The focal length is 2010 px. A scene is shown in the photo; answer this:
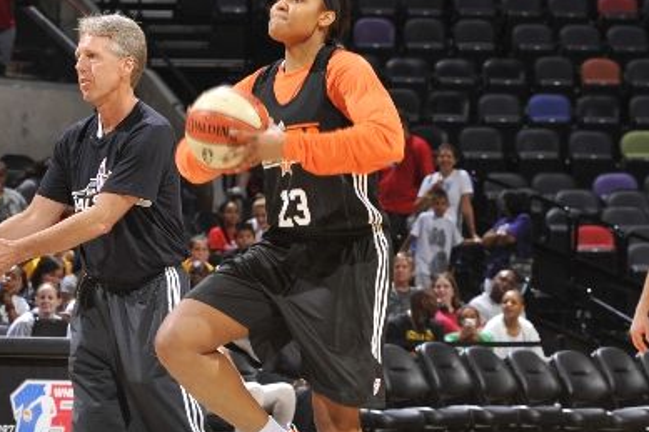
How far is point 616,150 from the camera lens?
2030 cm

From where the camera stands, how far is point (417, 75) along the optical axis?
20427 mm

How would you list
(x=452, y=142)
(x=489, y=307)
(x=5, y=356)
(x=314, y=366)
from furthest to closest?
1. (x=452, y=142)
2. (x=489, y=307)
3. (x=5, y=356)
4. (x=314, y=366)

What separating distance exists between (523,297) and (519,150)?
9.59 ft

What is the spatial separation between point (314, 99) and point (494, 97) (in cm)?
1493

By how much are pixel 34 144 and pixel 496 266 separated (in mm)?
4992

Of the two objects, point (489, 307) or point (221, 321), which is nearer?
point (221, 321)

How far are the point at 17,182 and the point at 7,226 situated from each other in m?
11.3

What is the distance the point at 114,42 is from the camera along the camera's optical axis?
20.5 feet

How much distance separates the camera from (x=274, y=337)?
18.6 ft

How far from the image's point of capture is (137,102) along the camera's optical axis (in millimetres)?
6474

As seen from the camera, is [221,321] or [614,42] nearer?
[221,321]

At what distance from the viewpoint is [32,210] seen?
6.40 metres

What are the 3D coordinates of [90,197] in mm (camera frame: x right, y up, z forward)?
(-730, 58, 6268)

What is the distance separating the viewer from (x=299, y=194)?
5565 mm

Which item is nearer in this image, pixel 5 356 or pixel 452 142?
pixel 5 356

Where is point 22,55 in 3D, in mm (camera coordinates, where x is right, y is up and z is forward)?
(-2996, 1591, 19909)

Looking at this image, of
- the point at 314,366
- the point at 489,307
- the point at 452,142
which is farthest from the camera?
the point at 452,142

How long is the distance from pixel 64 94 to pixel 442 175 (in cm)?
441

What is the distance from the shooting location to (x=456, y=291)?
16688 millimetres

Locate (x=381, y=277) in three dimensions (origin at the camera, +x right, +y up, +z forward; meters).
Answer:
(0.16, -0.17, 5.63)

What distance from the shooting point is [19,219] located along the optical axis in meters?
6.34

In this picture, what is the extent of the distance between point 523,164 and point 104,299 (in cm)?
1358
